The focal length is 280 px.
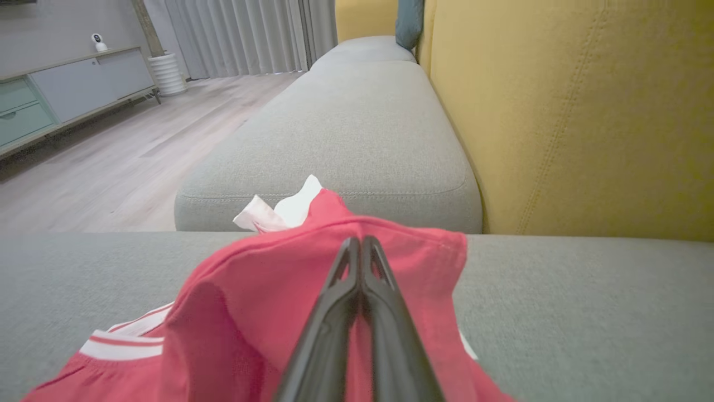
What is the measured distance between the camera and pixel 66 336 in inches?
8.38

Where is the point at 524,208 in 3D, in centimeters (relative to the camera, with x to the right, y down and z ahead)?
(23.2, -2.0, 37.8)

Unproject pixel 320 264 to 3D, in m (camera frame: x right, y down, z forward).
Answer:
(-0.014, 0.016, 0.108)

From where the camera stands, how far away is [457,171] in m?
0.461

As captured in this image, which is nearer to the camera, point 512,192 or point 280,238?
point 280,238

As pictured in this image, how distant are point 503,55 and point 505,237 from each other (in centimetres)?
28.5

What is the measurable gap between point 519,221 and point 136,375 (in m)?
0.449

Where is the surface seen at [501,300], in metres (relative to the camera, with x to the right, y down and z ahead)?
(0.113, 0.060, 0.214)

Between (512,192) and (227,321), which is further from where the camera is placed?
(512,192)

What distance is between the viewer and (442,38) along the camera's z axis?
2.963 ft

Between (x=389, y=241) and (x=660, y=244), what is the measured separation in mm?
340

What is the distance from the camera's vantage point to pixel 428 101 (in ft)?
2.414

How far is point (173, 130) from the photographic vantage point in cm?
184.2

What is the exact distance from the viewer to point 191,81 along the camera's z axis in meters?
3.312

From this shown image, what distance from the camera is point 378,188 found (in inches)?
17.08

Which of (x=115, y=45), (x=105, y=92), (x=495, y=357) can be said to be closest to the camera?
(x=495, y=357)

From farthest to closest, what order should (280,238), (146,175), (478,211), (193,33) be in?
(193,33)
(146,175)
(478,211)
(280,238)

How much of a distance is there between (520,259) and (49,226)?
1597 mm

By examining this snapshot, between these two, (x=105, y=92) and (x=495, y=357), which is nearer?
(x=495, y=357)

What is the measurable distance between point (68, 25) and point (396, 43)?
257.5cm

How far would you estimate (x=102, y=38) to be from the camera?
2.275 metres

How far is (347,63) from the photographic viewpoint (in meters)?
1.227

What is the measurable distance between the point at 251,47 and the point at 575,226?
3.754m
